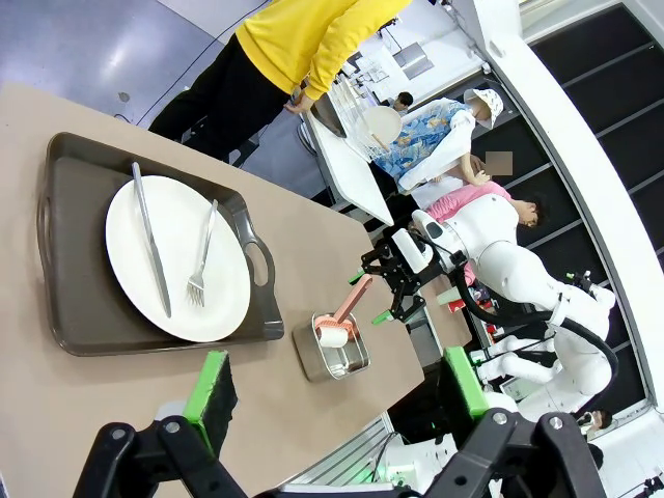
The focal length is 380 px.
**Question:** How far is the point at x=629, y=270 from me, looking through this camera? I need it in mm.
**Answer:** 3419 mm from the camera.

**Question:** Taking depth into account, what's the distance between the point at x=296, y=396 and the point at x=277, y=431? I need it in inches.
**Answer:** Just about 3.3 in.

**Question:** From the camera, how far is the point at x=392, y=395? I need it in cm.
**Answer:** The depth is 91.4 cm.

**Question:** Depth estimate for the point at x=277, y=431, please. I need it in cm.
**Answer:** Depth: 52.2 cm.

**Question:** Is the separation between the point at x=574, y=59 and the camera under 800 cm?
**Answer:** Yes.

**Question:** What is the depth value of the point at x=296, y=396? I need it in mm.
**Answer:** The point at x=296, y=396 sits about 597 mm away.

